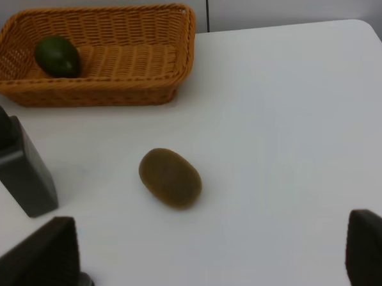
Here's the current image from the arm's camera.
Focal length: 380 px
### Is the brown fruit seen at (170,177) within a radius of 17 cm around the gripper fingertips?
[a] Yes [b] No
b

